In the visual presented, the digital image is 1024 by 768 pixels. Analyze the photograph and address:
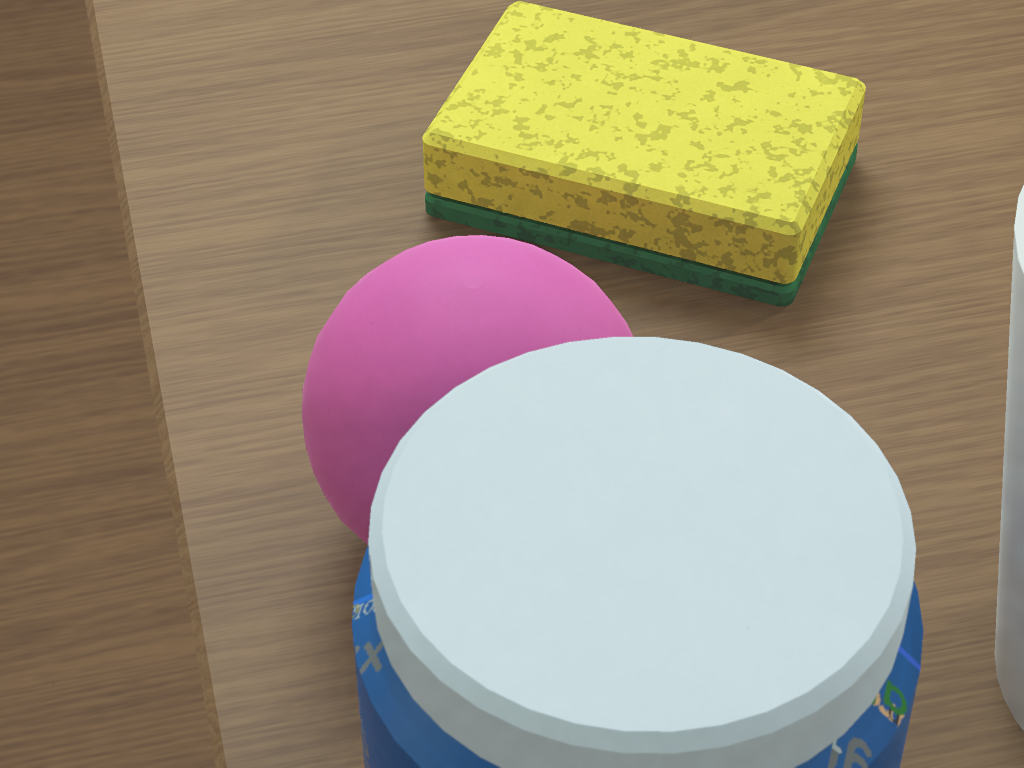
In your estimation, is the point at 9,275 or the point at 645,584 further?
the point at 9,275

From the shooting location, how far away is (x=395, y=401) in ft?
1.29

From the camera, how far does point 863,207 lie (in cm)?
51.6

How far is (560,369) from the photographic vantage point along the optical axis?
0.33m

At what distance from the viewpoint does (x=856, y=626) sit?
29.5cm

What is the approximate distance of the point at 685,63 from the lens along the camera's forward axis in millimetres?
515

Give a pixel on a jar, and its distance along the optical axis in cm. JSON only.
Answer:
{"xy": [637, 572], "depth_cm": 30.1}

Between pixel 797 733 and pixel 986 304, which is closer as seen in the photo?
pixel 797 733

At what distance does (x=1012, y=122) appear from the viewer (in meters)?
0.54

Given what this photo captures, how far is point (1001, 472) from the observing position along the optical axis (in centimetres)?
45.7

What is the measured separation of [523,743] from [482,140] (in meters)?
0.23

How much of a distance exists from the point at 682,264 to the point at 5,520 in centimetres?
94.0

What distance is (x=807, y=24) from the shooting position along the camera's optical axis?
1.857 ft

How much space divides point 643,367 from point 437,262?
0.09 m

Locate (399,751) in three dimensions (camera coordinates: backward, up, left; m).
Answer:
(-0.307, -0.051, 0.016)

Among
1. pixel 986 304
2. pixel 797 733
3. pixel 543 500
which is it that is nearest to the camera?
pixel 797 733

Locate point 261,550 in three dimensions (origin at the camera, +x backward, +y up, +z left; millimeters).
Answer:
(-444, -33, 50)

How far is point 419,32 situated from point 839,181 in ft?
0.39
